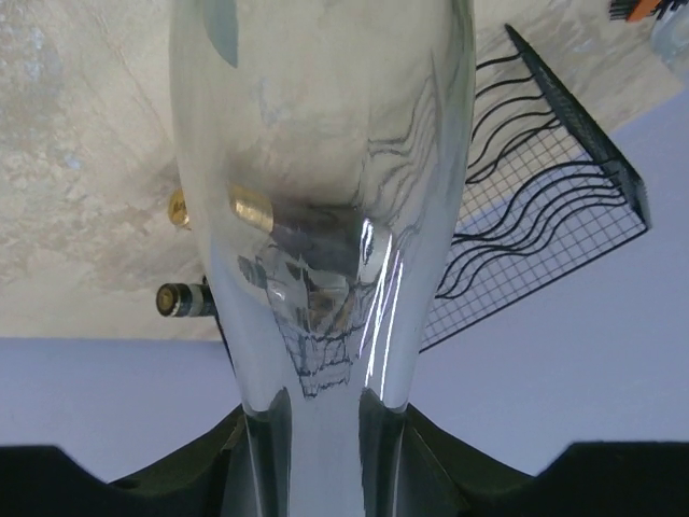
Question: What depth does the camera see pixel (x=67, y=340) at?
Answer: As far as I can tell, pixel (x=67, y=340) is 549 millimeters from the camera.

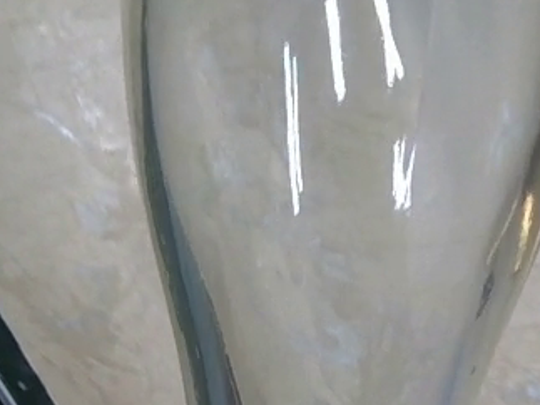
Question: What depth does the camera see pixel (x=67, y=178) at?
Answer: As far as I can tell, pixel (x=67, y=178) is 294 millimeters from the camera.

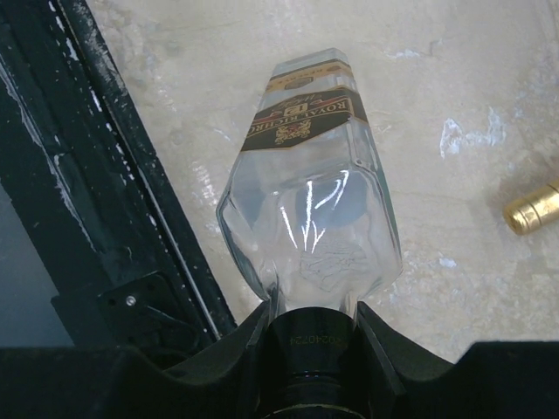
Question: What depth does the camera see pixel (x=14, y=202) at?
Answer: As far as I can tell, pixel (x=14, y=202) is 365 millimeters from the camera.

